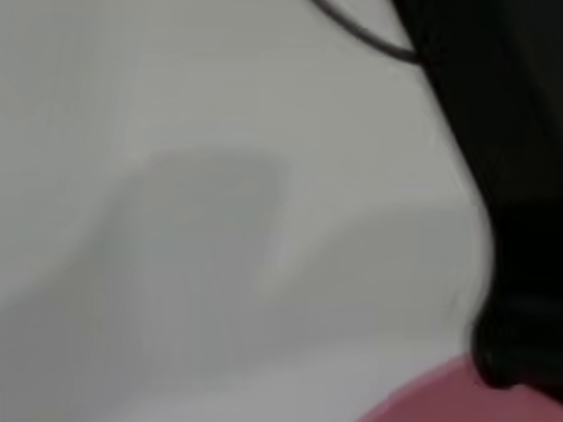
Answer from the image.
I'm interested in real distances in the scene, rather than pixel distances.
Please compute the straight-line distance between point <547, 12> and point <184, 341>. Around 271 mm, point to point.
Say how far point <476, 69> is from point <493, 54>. I'd say 6 mm.
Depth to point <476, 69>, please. Roughly 237 mm.
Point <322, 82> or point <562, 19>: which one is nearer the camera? Point <562, 19> is nearer.
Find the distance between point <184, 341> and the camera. I'd estimate 463 mm.
